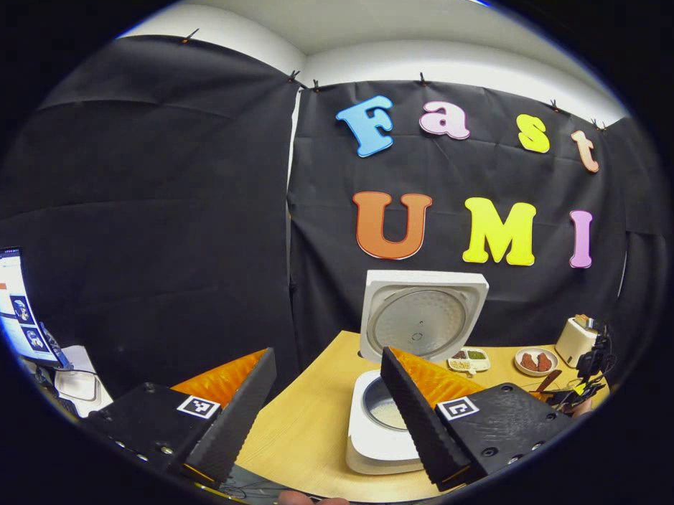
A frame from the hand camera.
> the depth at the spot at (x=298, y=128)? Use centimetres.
92.2
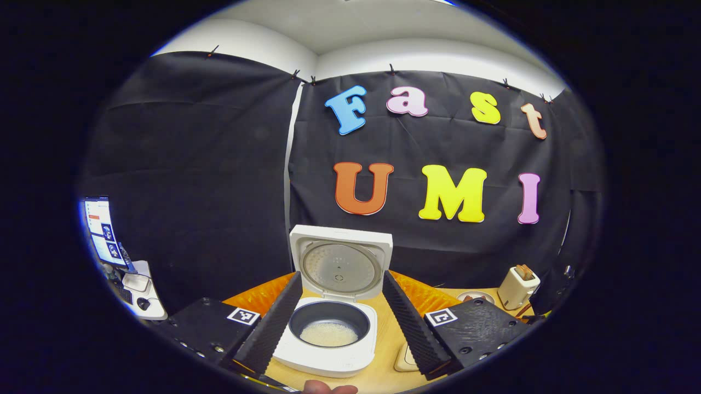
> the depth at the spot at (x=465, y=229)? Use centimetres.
68.4
